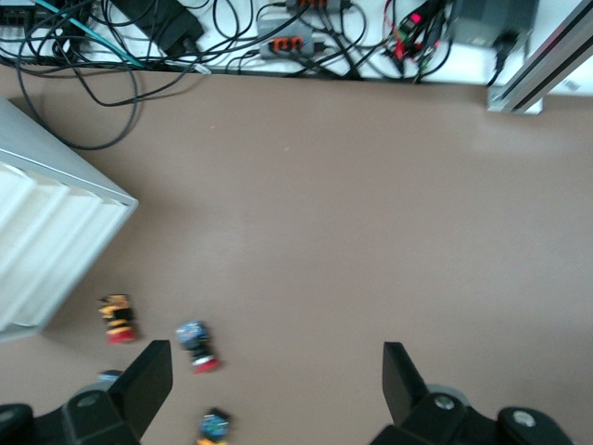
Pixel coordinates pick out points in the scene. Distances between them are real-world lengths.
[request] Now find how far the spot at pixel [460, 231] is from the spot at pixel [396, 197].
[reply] ~114 millimetres
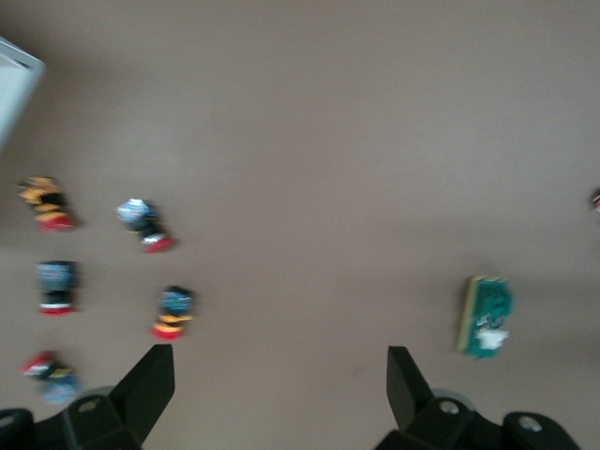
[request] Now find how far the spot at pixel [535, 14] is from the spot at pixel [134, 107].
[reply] ~596 millimetres
